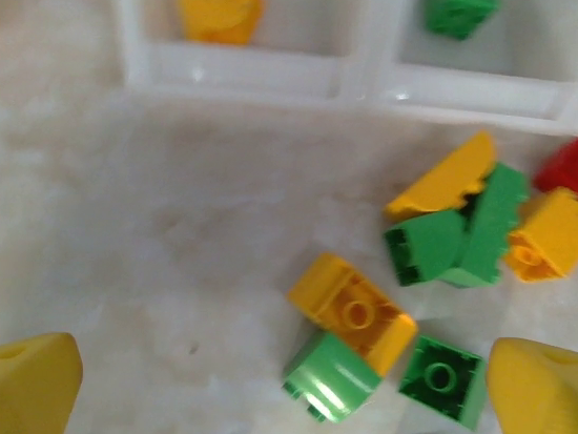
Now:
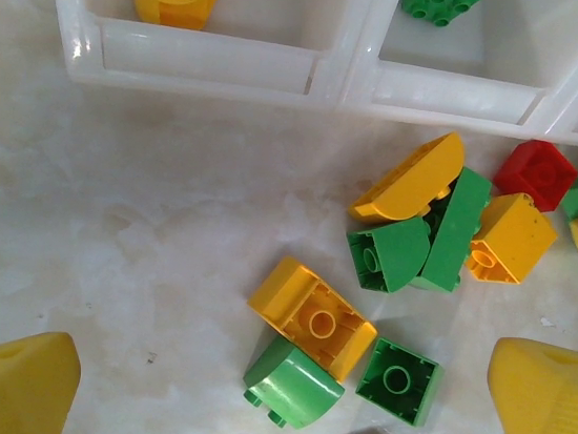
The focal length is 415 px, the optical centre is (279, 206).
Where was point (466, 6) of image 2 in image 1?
[482, 17]
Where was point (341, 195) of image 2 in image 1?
[376, 197]
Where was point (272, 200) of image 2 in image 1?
[308, 201]
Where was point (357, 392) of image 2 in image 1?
[400, 391]
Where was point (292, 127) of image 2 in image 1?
[326, 136]
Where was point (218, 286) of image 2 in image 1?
[257, 281]
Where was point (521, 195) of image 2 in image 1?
[562, 190]
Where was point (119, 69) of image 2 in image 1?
[170, 84]
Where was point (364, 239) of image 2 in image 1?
[397, 234]
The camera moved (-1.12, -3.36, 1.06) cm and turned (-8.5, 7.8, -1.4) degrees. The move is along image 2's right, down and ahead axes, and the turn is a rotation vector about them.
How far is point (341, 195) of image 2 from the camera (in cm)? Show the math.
Same point in image 1: (376, 197)
Lens distortion: small
Without the rotation = (376, 197) rotated by (8.5, -7.8, 1.4) degrees = (320, 137)
Disparity in y = 137 - 195 = -58 px
Pixels from centre = 137 - 206 = -69 px
Depth = (focal length · move down - pixels from centre · move ahead) / disparity = (415 · (-3.36) - (-69) · 1.06) / (-58) = (-1394.4 - (-73.14)) / (-58) = -1321.26 / (-58) = 22.8 cm
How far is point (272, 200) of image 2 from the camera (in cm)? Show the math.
Same point in image 1: (308, 201)
Lens distortion: small
Without the rotation = (308, 201) rotated by (8.5, -7.8, 1.4) degrees = (252, 139)
Disparity in y = 139 - 200 = -61 px
Pixels from centre = 139 - 206 = -67 px
Depth = (focal length · move down - pixels from centre · move ahead) / disparity = (415 · (-3.36) - (-67) · 1.06) / (-61) = (-1394.4 - (-71.02)) / (-61) = -1323.38 / (-61) = 21.7 cm
